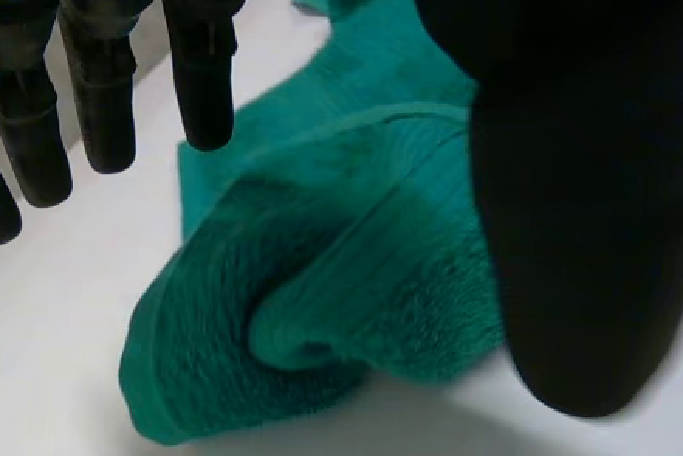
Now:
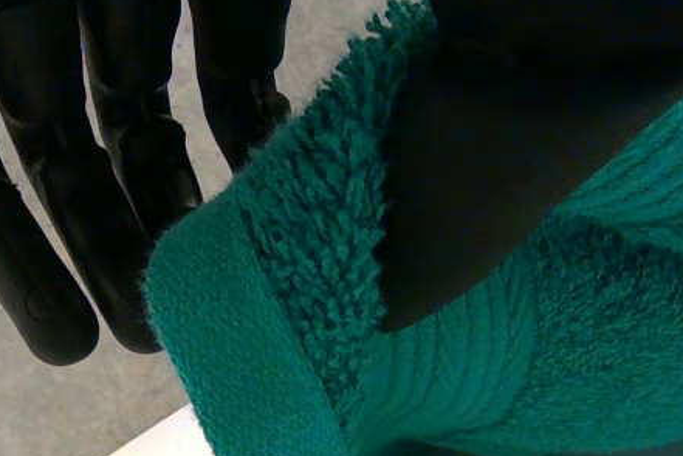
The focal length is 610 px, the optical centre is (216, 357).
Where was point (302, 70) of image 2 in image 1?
out of view
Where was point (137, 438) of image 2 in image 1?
out of view
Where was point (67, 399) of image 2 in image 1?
out of view
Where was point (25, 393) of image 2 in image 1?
out of view
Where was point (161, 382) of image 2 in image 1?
out of view
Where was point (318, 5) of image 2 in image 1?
out of view
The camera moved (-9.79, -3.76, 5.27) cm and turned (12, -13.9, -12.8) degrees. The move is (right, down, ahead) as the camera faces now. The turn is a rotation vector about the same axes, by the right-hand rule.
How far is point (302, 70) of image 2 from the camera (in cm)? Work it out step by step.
In image 1: out of view, so can't triangulate
Estimated depth ≈ 59.7 cm
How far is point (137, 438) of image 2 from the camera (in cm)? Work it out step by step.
In image 1: out of view, so can't triangulate
Estimated depth ≈ 65.0 cm
